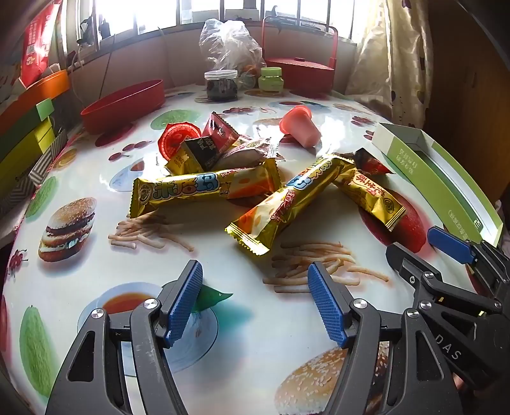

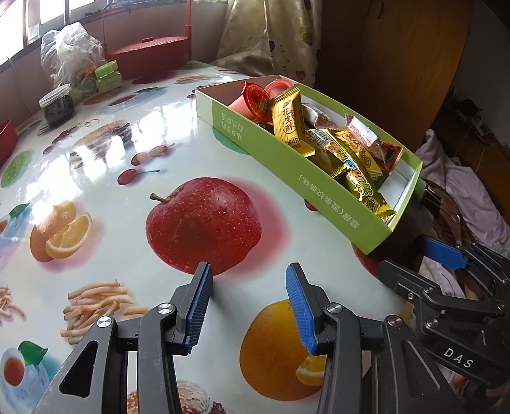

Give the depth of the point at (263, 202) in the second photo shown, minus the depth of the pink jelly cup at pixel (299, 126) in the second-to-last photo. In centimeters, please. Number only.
-4.4
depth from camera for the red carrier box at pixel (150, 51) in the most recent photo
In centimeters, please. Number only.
31.8
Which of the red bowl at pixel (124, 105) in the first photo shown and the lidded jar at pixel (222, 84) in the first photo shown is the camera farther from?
lidded jar
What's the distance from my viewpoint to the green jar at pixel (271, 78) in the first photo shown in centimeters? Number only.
35.9
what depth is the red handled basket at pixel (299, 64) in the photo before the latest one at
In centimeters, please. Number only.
38.5
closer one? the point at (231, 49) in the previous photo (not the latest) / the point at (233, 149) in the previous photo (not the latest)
point at (233, 149) in the previous photo (not the latest)
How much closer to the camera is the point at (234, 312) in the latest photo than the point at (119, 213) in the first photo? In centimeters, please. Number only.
4.1
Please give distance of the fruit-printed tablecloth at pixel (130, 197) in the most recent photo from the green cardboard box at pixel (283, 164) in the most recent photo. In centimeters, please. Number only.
13.0
